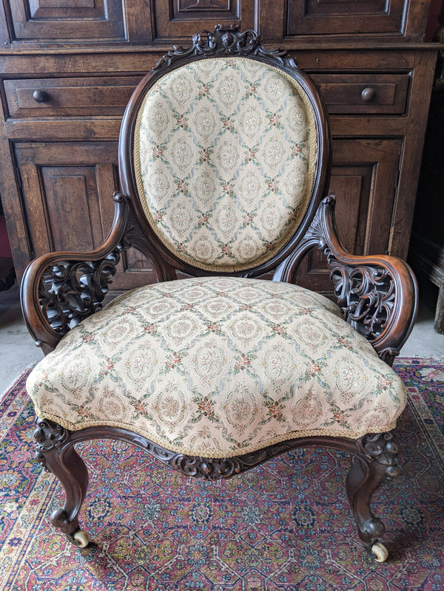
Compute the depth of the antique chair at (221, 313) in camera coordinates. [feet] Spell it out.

Four feet.

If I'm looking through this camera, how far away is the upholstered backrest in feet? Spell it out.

Four feet.

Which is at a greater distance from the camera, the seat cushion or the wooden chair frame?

The wooden chair frame.

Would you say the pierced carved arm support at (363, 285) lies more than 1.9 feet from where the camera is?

Yep.

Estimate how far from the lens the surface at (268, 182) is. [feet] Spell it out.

Four feet.

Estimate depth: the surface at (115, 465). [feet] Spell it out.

Four feet.

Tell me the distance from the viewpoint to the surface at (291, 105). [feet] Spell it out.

Four feet.

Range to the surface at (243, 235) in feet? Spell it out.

Four feet.

